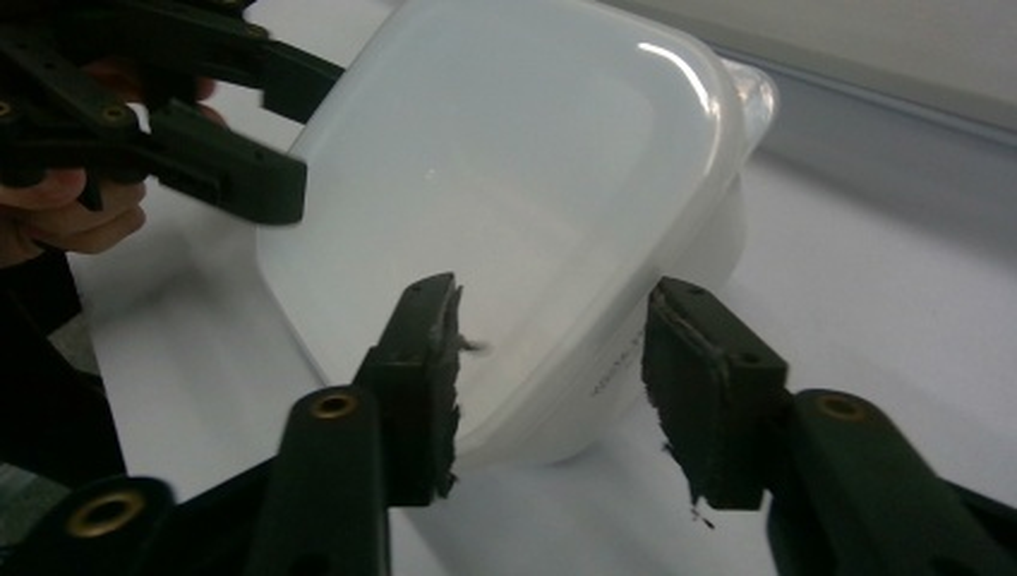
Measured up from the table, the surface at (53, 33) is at 11 centimeters.
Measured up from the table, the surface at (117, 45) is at 10 centimeters.
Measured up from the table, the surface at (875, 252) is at 0 centimeters.
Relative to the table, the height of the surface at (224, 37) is 9 centimeters.
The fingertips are 6 centimeters off the table.
